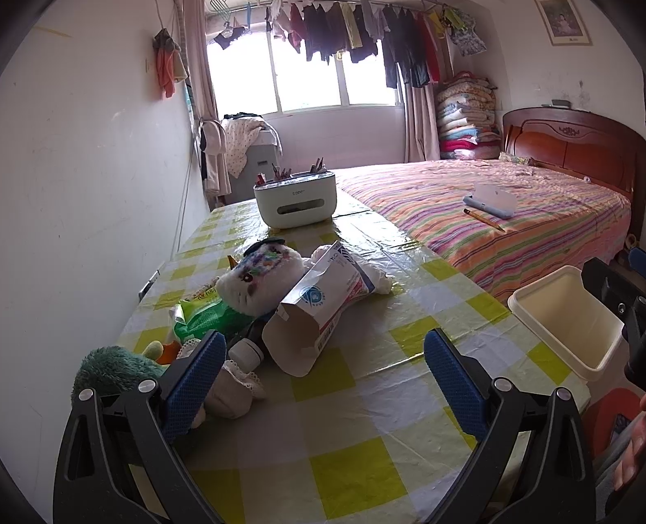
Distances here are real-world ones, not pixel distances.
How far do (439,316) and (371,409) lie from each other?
0.139m

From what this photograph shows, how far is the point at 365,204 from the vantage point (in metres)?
0.758

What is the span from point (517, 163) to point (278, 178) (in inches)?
69.98

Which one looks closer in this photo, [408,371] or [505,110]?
[408,371]

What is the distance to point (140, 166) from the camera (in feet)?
2.175

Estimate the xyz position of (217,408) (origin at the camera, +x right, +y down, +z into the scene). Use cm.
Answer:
(-8.4, 11.7, 16.4)

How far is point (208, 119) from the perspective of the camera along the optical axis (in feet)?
4.047

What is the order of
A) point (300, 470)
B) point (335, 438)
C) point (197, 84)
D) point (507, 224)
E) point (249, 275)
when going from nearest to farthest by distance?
point (300, 470)
point (335, 438)
point (249, 275)
point (507, 224)
point (197, 84)

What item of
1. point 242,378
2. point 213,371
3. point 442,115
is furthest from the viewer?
point 442,115

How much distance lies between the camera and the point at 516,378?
0.525 ft

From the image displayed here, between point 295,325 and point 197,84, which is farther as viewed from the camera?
point 197,84

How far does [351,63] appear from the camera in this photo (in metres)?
1.842

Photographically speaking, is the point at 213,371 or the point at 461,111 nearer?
the point at 213,371

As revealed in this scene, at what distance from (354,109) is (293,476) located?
254.7cm

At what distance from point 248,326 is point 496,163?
1819mm

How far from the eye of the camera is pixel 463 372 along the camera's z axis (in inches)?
2.78

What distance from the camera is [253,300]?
0.750 ft

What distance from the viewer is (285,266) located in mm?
253

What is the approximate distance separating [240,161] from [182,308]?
165.1 cm

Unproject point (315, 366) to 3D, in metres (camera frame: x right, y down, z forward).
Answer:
(-0.007, 0.100, 0.228)

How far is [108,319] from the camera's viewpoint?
0.439 meters

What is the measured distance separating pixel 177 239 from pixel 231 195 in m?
0.924

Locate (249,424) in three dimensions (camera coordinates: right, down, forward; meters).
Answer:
(-0.062, 0.137, 0.173)
